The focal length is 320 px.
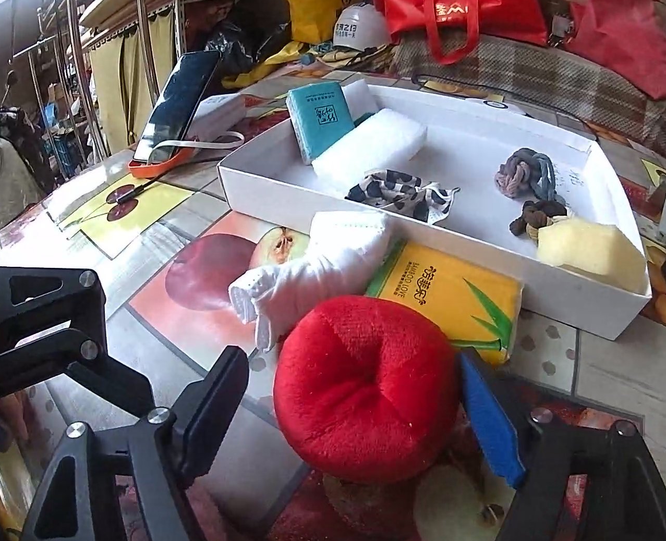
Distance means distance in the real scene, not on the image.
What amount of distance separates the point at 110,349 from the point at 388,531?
181 mm

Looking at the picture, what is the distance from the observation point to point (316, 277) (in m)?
0.144

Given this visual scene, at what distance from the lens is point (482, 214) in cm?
22.3

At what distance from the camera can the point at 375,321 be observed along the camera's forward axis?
104mm

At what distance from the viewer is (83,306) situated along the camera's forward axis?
3.64 inches

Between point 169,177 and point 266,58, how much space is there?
81.2 centimetres

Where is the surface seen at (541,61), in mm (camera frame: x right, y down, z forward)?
(436, -444, 464)

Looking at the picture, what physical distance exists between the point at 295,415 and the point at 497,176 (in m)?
0.244

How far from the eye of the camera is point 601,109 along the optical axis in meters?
0.424

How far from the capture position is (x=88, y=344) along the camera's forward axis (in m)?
0.084

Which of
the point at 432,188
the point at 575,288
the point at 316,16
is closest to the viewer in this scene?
the point at 575,288

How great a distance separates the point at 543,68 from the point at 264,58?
0.822 metres

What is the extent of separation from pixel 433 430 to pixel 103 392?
0.348 ft

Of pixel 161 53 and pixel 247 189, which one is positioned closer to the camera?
pixel 247 189

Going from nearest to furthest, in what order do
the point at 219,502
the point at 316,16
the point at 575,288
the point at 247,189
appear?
the point at 219,502, the point at 575,288, the point at 247,189, the point at 316,16

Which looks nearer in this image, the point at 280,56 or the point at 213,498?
the point at 213,498

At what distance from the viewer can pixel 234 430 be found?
12.8 cm

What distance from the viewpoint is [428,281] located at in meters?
0.149

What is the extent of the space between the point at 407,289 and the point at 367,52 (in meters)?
0.859

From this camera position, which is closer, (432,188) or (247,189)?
(432,188)

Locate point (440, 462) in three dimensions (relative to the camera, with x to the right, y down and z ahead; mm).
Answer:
(44, 82, 113)

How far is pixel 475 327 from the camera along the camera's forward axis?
13.1 cm

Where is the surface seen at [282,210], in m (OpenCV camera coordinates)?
(-0.034, -0.041, 0.216)
